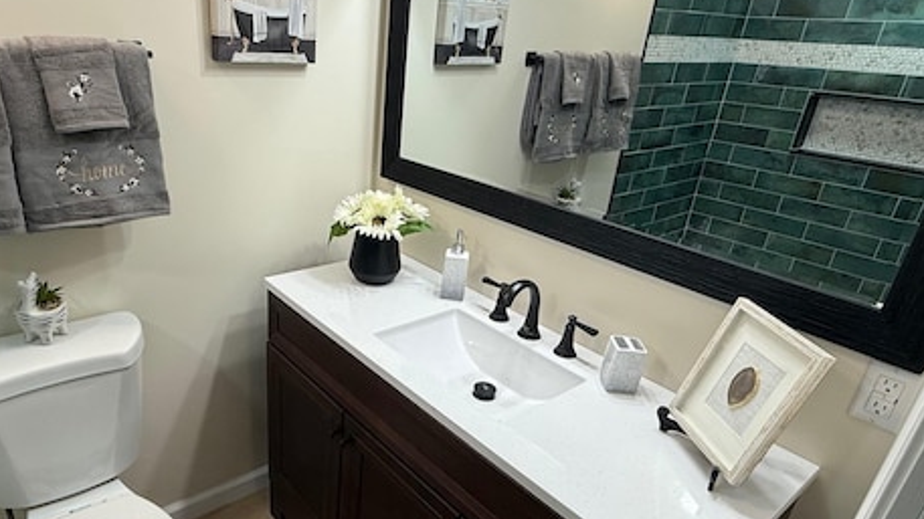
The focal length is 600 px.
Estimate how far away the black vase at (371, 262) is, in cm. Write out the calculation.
Endpoints: (370, 234), (370, 286)
Real size ≈ 14.7 cm
Size in pixels = 286 − 234 = 52 px
Distance = focal length × real size ÷ size in pixels = 600 × 14.7 ÷ 52 = 169.6 cm
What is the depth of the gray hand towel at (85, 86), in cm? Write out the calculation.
Endpoints: (30, 40), (128, 128)
Real size ≈ 27.6 cm
Size in pixels = √((128 − 30)² + (128 − 40)²) = 132 px
Distance = focal length × real size ÷ size in pixels = 600 × 27.6 ÷ 132 = 125.5 cm
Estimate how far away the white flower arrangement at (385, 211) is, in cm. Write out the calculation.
Endpoints: (333, 214), (430, 218)
Real size ≈ 26.8 cm
Size in pixels = √((430 − 333)² + (218 − 214)²) = 97 px
Distance = focal length × real size ÷ size in pixels = 600 × 26.8 ÷ 97 = 165.8 cm
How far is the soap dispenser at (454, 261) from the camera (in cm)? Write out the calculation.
Endpoints: (460, 229), (452, 300)
Real size ≈ 19.5 cm
Size in pixels = √((460 − 452)² + (300 − 229)²) = 71 px
Distance = focal length × real size ÷ size in pixels = 600 × 19.5 ÷ 71 = 164.8 cm
